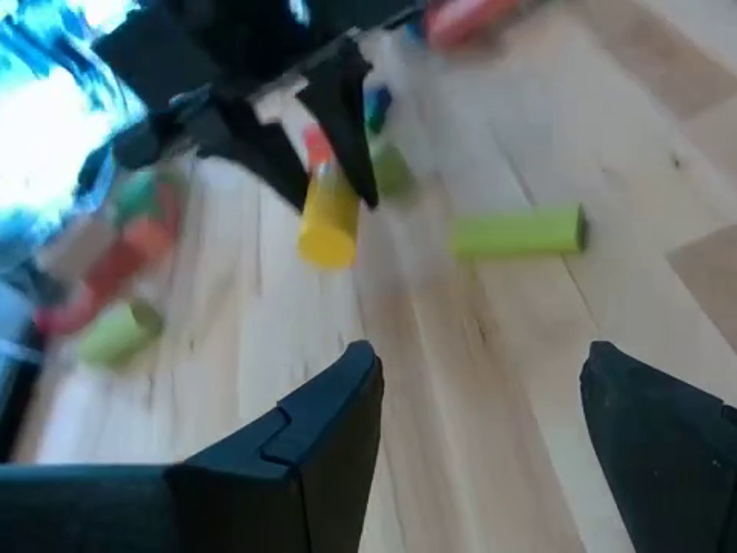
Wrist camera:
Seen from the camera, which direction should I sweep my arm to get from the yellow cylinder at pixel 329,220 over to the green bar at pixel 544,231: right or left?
right
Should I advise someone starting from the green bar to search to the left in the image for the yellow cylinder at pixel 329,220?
yes
